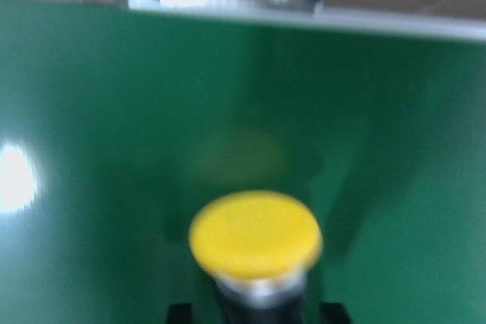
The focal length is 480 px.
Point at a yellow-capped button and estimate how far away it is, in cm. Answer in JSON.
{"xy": [252, 235], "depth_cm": 13.9}
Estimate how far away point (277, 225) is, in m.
0.141
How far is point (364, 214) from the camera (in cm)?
16.6
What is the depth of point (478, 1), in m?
0.212
